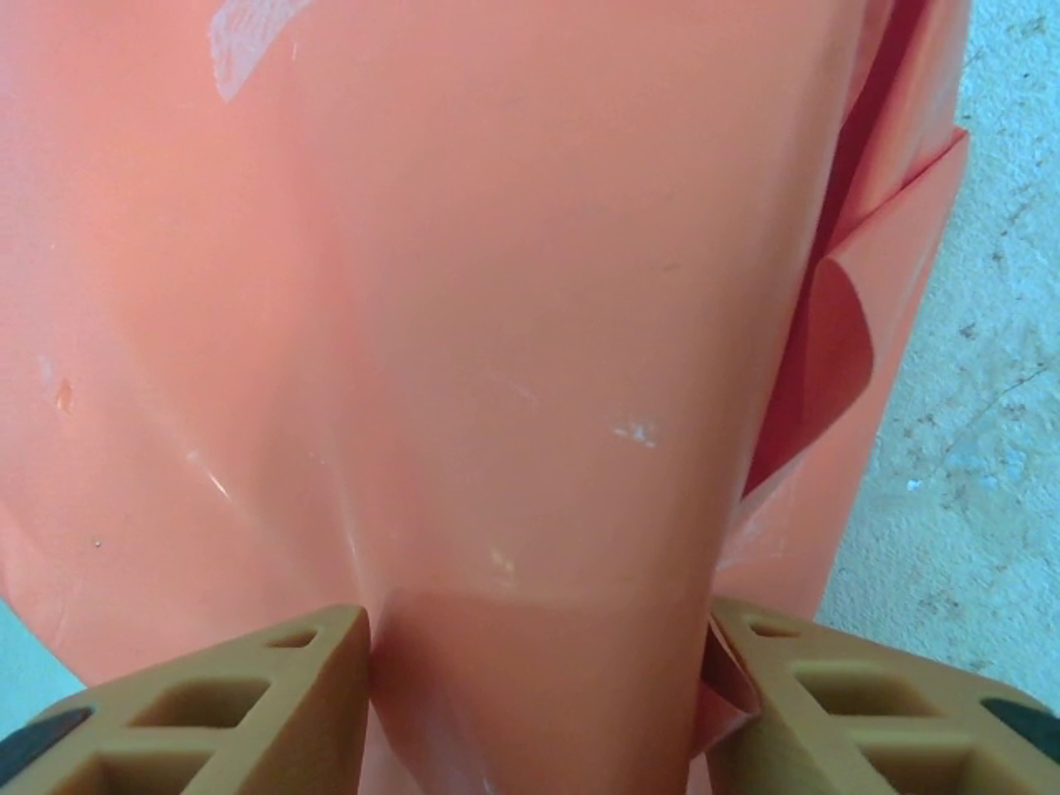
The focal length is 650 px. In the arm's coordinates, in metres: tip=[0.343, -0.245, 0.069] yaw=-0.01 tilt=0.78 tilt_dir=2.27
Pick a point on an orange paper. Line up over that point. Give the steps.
Orange paper: at (547, 332)
Where the gripper would land: (537, 638)
Offset right in the image ≈ 0.014 m
Offset up in the image ≈ 0.039 m
Image right, in the arm's axes = (cos(yaw), sin(yaw)) = (cos(-0.01), sin(-0.01)) = (1.000, -0.010)
Image up, in the arm's axes = (-sin(yaw), cos(yaw)) = (0.010, 1.000)
Move = offset right * image right + offset up * image up = 0.014 * (1.000, -0.010) + 0.039 * (0.010, 1.000) = (0.014, 0.039) m
Target = tip + move = (0.343, -0.245) + (0.014, 0.039) = (0.357, -0.206) m
Distance to move = sqrt(0.014^2 + 0.039^2) = 0.041 m
Already lined up (within 0.02 m)? 0.041 >= 0.02, so no
